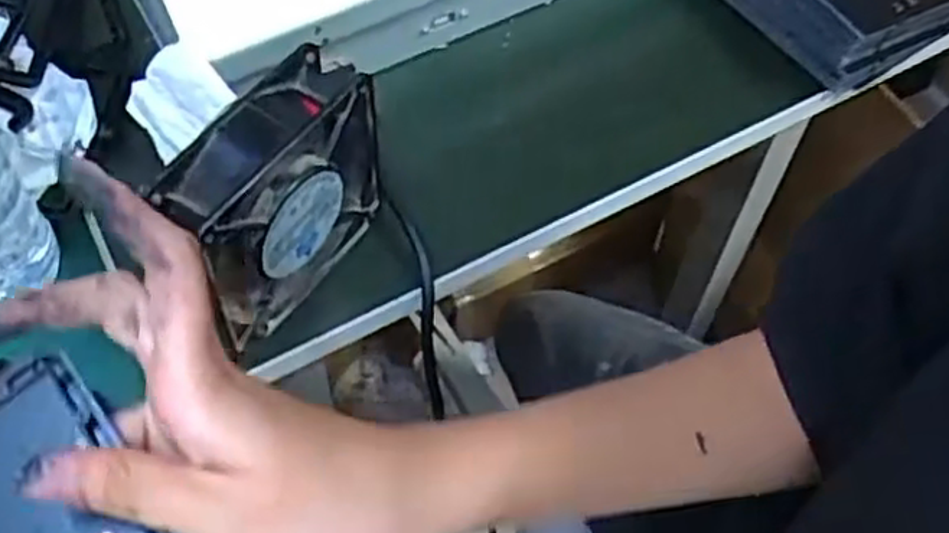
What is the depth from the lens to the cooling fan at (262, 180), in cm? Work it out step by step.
Edge pixels: (316, 45), (234, 352)
True span across the line of sight ≈ 15.9 cm
Span in pixels = √((316 - 234)² + (352 - 45)²) = 318 px
Focal length ≈ 940 px
Distance from the camera = focal length × true span / span in pixels = 940 × 15.9 / 318 = 47.0 cm
